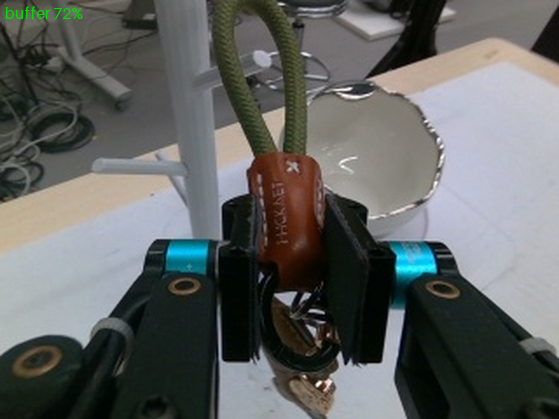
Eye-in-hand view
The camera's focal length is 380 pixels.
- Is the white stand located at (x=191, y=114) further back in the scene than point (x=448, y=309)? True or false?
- true
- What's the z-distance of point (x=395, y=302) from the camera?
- about 8.1 cm
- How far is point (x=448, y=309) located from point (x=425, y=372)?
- about 1.4 cm
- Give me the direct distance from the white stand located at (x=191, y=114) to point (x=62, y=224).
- about 25.6 cm
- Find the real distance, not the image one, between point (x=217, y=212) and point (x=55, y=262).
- about 17.3 cm
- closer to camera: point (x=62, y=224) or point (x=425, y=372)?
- point (x=425, y=372)
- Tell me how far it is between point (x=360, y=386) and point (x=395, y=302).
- about 22.2 cm
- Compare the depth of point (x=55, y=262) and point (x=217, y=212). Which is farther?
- point (x=55, y=262)
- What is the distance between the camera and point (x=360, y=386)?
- about 27.3 cm
